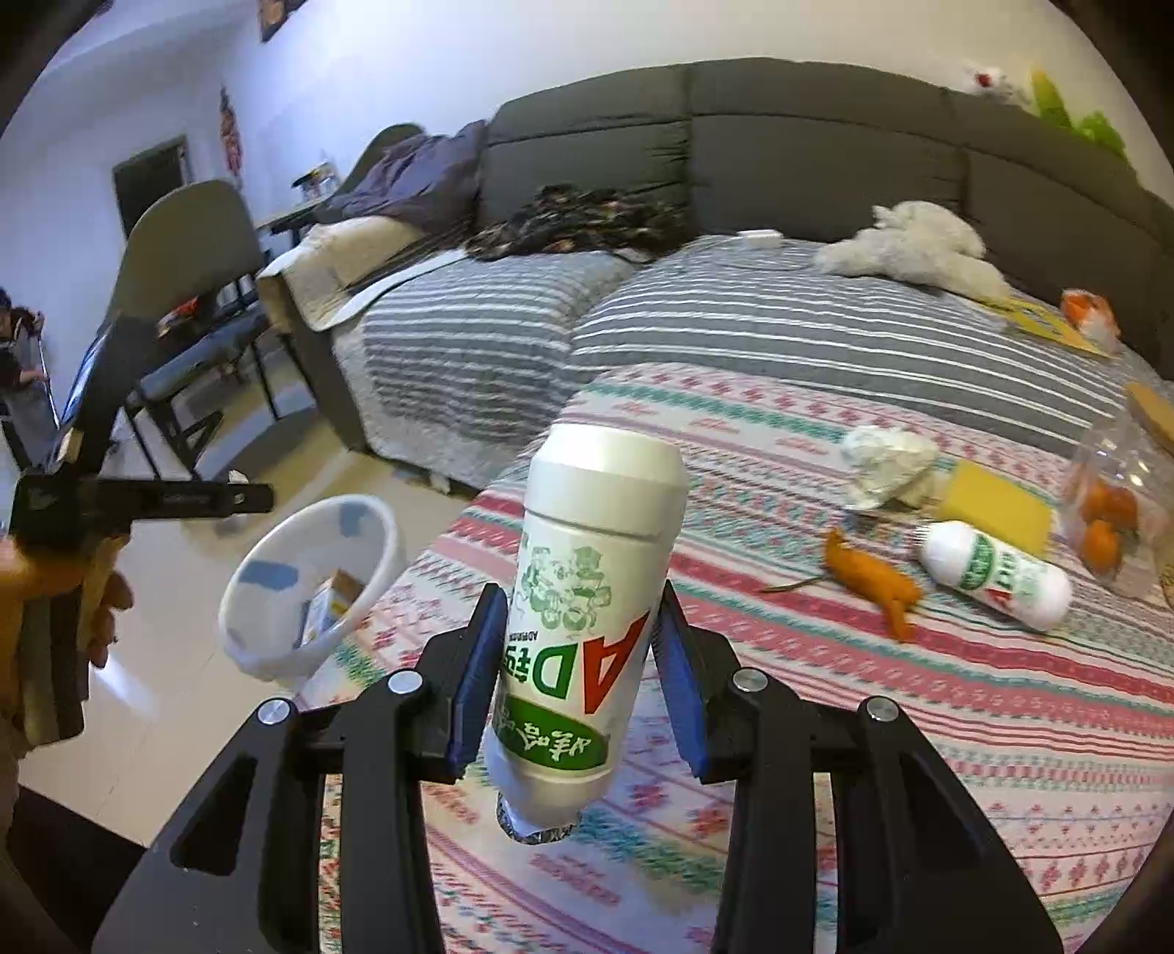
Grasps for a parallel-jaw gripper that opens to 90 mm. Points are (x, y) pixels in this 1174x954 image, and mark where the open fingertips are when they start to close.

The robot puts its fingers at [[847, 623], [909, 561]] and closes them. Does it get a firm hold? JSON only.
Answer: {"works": false, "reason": "blocked"}

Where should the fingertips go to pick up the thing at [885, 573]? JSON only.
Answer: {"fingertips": [[847, 620], [883, 550]]}

